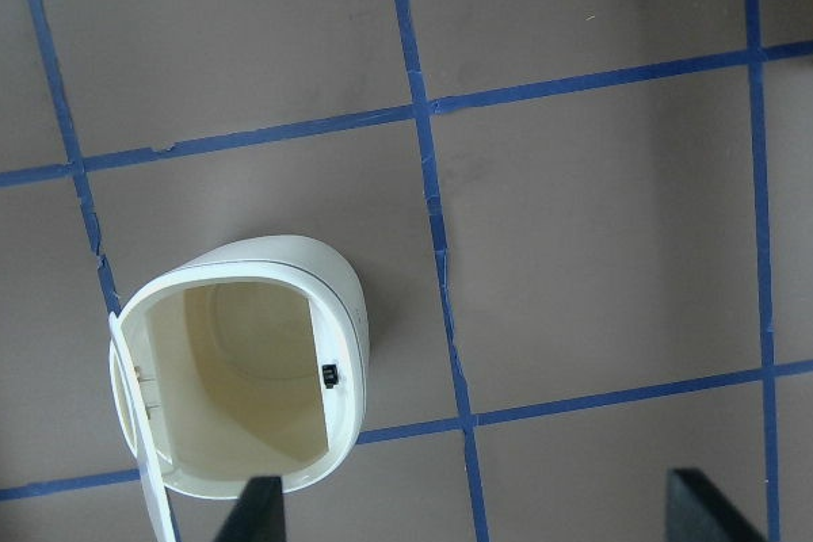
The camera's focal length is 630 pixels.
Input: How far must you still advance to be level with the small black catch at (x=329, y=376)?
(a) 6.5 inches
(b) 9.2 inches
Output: (a)
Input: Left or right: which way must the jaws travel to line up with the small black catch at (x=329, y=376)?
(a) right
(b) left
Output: (b)
